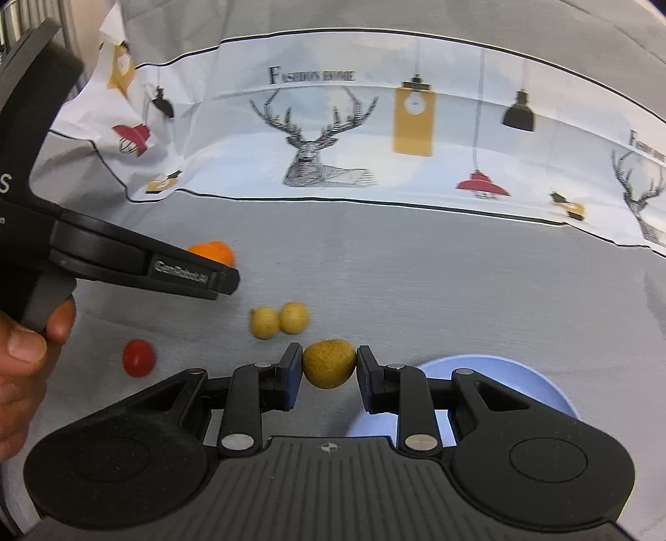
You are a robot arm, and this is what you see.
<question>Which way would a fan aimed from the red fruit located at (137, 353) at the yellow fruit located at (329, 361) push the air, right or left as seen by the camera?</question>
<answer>right</answer>
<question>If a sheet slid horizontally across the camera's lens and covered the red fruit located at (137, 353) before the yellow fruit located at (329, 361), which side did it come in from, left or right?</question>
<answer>left</answer>
